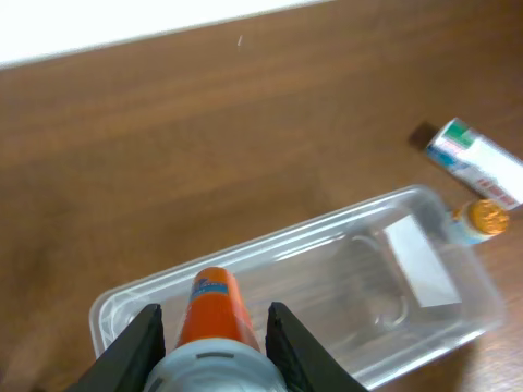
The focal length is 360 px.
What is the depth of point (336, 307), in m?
0.378
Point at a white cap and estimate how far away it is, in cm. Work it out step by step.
Position in the image: (214, 365)
Edge pixels: (157, 365), (274, 365)
Size in pixels = 274 - 157 = 117 px
True size ≈ 2.4 cm
Depth = focal length · true size / size in pixels = 360 · 2.4 / 117 = 7.4 cm
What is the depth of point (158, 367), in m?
0.074
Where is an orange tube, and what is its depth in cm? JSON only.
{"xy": [216, 319], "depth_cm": 8.8}
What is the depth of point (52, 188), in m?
0.406
